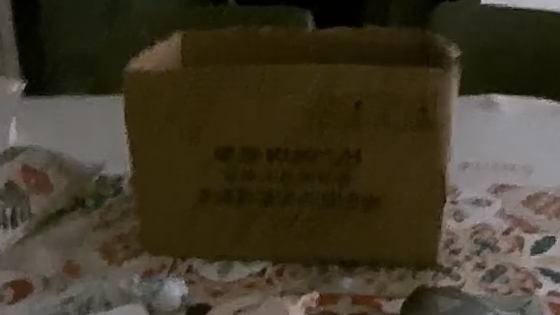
Hey, how wide's the cardboard box seen at (271, 142), in inches? -> It measures about 8.9 inches.
